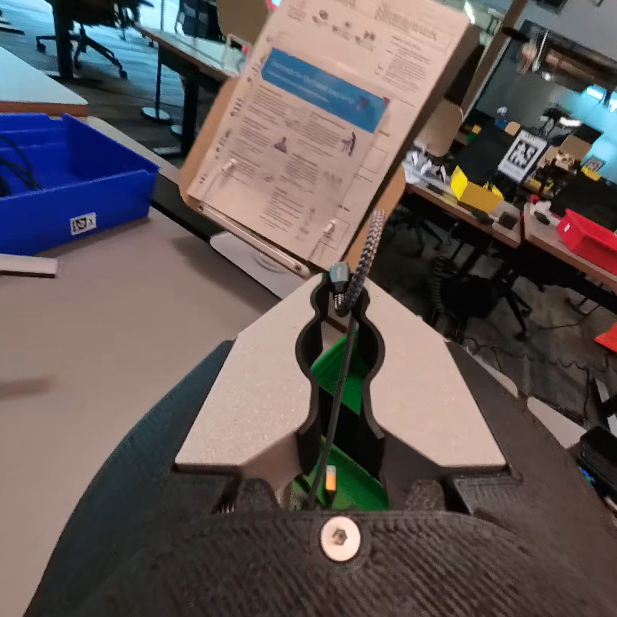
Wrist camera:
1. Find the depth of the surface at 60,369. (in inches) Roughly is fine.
16 inches
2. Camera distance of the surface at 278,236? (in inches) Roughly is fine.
21 inches
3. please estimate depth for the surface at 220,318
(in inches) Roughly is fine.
21 inches
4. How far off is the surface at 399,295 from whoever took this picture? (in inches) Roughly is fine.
84 inches
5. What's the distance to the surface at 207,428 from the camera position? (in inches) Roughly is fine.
3 inches
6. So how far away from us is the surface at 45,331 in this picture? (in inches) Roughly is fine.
17 inches
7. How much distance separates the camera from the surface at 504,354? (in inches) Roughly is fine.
80 inches
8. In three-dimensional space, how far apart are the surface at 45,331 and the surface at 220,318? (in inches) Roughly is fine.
8 inches
